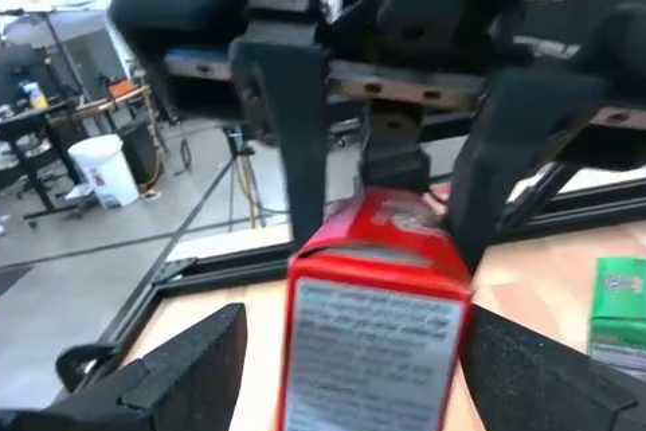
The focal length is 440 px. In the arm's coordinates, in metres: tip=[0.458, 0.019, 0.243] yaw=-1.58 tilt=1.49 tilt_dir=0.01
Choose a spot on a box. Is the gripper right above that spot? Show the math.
Box: at (379, 277)
Going straight down, the gripper lands at: (352, 321)
Gap right in the picture ≈ 0.009 m
Gap up in the picture ≈ -0.006 m, after correcting for the viewing angle (in raw pixels, the point is above the landing spot)
Picture right, in the arm's axes = (cos(yaw), sin(yaw)) = (cos(-1.58), sin(-1.58)) = (-0.009, -1.000)
Picture up, in the arm's axes = (-sin(yaw), cos(yaw)) = (1.000, -0.009)
Move = gap right × picture right + gap up × picture up = 0.009 × (-0.009, -1.000) + (-0.006) × (1.000, -0.009) = (-0.006, -0.009) m
Goal = tip + move = (0.458, 0.019) + (-0.006, -0.009) = (0.452, 0.010) m
Length of the move = √((-0.006)² + (-0.009)²) = 0.011 m
Lined up (within 0.02 m)? 0.011 < 0.02, so yes
